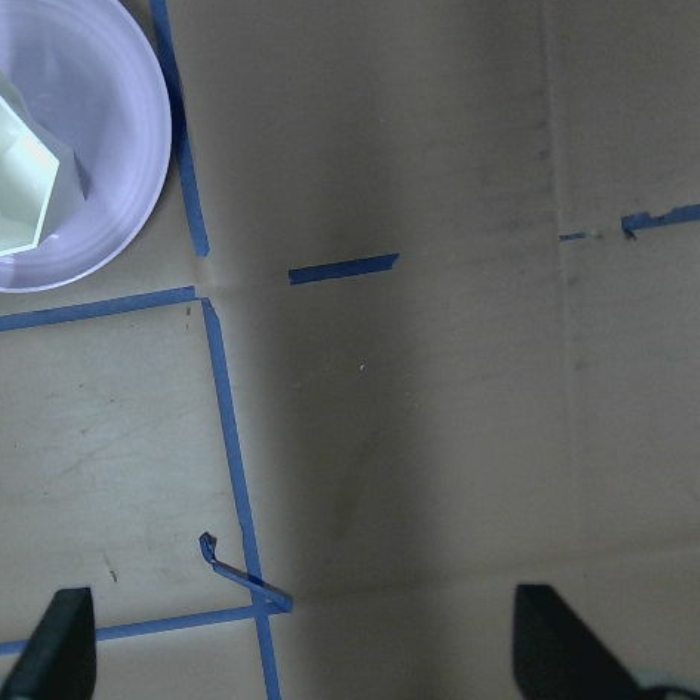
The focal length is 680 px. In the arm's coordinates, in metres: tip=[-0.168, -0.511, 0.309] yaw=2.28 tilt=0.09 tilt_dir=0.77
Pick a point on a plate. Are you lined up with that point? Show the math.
Plate: at (70, 48)
Going straight down, the gripper lands at: (269, 342)
Gap right in the image: about -0.123 m
Gap up in the image: about 0.190 m
Image right, in the arm's axes = (cos(yaw), sin(yaw)) = (cos(2.28), sin(2.28)) = (-0.651, 0.759)
Image up, in the arm's axes = (-sin(yaw), cos(yaw)) = (-0.759, -0.651)
Move = gap right * image right + gap up * image up = -0.123 * (-0.651, 0.759) + 0.190 * (-0.759, -0.651) = (-0.064, -0.217) m
New position = tip + move = (-0.168, -0.511) + (-0.064, -0.217) = (-0.232, -0.728) m
Distance to move = sqrt((-0.064)^2 + (-0.217)^2) = 0.226 m
Lined up (within 0.02 m)? 0.226 >= 0.02, so no
